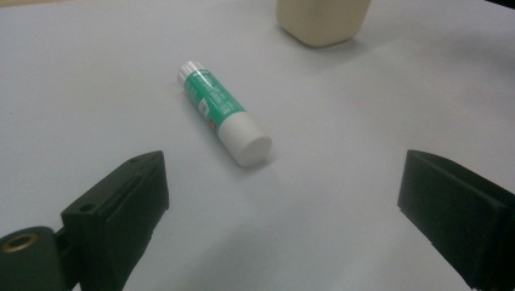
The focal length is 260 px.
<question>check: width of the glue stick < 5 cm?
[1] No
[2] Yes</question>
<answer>[2] Yes</answer>
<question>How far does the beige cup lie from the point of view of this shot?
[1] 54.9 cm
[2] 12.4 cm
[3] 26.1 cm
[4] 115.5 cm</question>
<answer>[3] 26.1 cm</answer>
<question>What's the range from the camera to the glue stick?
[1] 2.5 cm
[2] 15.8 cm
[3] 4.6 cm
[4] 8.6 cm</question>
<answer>[2] 15.8 cm</answer>
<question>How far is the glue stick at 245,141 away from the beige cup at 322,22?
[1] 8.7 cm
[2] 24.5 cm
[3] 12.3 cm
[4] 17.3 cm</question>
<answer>[4] 17.3 cm</answer>
